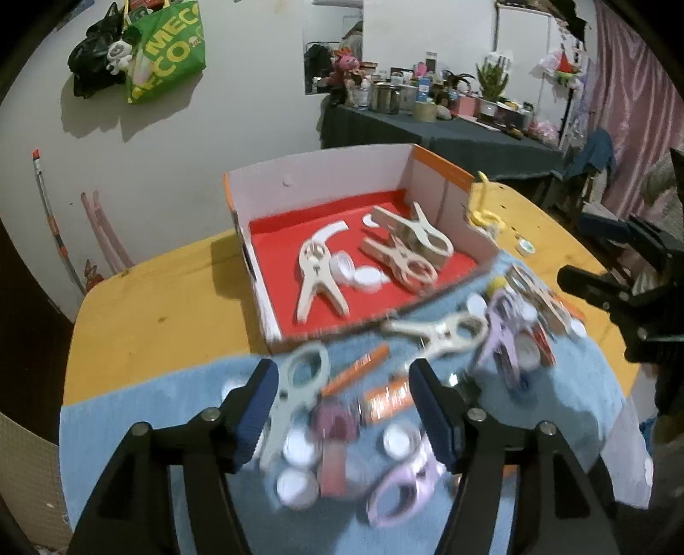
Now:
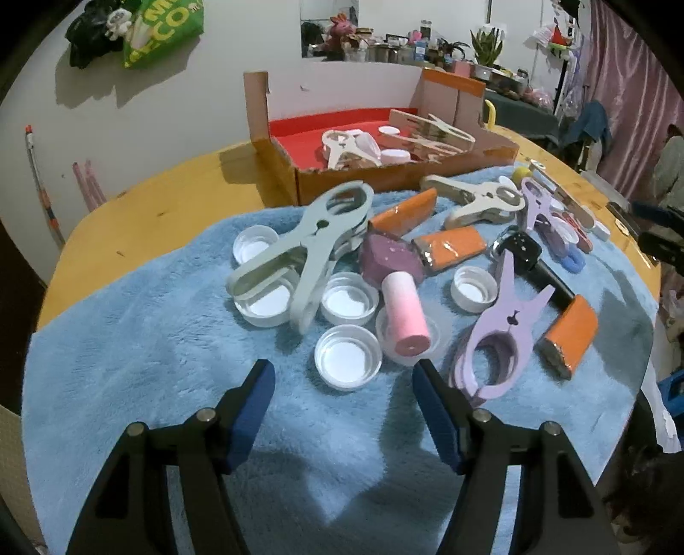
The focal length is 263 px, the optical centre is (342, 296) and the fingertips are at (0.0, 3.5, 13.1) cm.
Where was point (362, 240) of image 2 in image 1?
[315, 404]
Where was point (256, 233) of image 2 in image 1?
[238, 377]
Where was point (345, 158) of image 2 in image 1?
[318, 286]
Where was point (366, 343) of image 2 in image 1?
[309, 483]
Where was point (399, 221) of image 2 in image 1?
[349, 380]
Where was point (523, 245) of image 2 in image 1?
[465, 392]
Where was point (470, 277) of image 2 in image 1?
[400, 428]
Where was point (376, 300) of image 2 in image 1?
[319, 454]
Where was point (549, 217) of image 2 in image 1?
[509, 343]
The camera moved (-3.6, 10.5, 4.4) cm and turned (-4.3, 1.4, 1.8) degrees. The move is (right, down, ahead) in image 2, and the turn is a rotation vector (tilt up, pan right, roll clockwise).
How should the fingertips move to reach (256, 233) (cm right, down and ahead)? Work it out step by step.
In image 1: (238, 377)
Lens distortion: too large to triangulate
Estimated depth ≈ 16.5 cm
Right of the camera ≈ -5.8 cm
Down from the camera ≈ -4.2 cm
From the fingertips = (right, down, depth) − fingertips = (-5.8, -4.2, 16.5) − (0.0, 3.5, 13.1) = (-5.8, -7.7, 3.4) cm
Would closing now pinch that exact spot? no
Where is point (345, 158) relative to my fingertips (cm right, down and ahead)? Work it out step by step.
In image 1: (318, 286)
Lens distortion: too large to triangulate
Estimated depth ≈ 22.8 cm
Right of the camera ≈ 0.3 cm
Down from the camera ≈ -13.4 cm
From the fingertips = (right, down, depth) − fingertips = (0.3, -13.4, 22.8) − (0.0, 3.5, 13.1) = (0.3, -16.9, 9.7) cm
Would closing now pinch that exact spot? no
